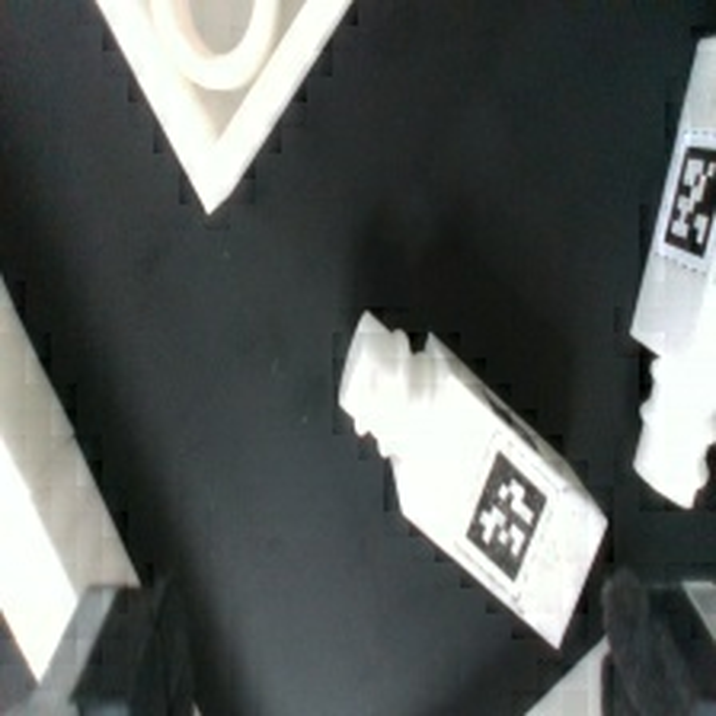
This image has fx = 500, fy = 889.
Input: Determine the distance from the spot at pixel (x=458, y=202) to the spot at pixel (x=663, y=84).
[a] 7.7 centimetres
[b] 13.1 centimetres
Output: a
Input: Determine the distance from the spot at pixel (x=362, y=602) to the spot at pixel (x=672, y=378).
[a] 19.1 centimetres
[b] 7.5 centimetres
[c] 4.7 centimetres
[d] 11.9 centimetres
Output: d
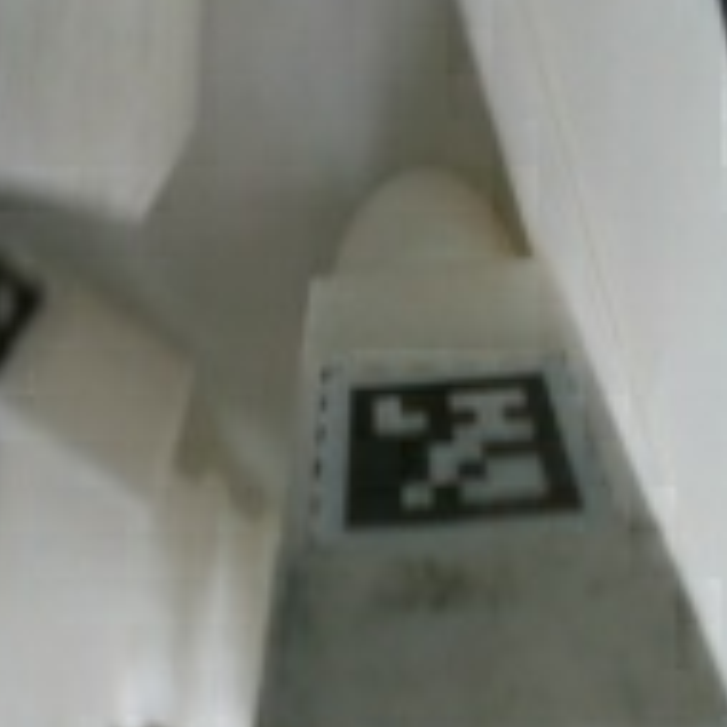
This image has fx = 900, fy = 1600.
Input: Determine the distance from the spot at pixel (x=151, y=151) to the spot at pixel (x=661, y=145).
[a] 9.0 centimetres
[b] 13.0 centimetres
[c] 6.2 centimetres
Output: c
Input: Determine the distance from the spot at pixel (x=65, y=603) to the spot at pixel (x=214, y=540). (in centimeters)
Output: 2.0 centimetres
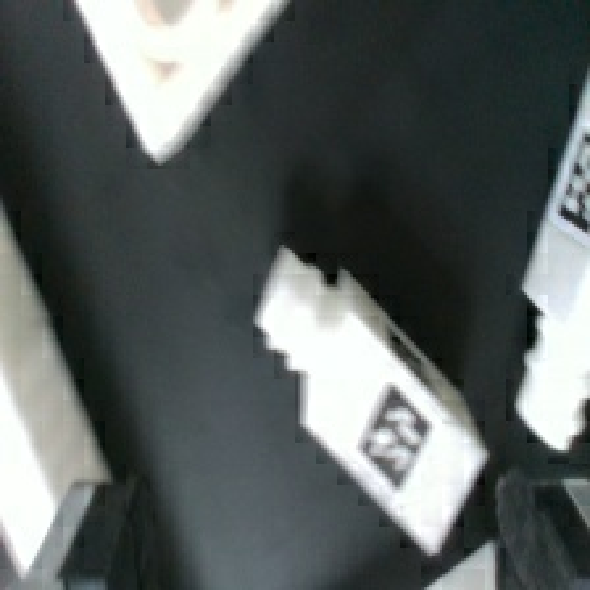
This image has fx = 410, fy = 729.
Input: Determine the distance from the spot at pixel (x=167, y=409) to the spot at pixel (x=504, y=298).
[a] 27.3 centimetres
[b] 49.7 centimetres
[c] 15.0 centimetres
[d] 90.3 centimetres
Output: c
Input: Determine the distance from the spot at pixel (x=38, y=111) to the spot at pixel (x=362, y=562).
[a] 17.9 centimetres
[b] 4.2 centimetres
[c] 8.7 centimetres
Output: a
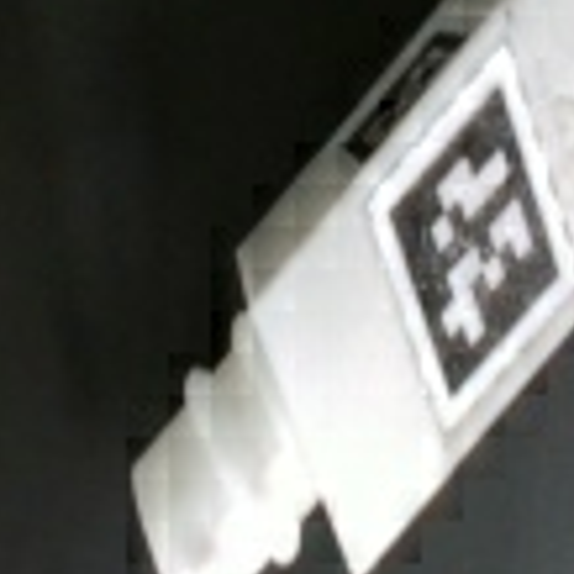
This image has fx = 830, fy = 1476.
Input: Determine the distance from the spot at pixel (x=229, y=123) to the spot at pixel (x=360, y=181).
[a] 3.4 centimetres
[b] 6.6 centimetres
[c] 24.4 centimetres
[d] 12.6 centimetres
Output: a
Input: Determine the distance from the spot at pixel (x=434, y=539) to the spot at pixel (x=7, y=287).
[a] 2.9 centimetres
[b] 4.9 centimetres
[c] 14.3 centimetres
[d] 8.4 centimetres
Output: d
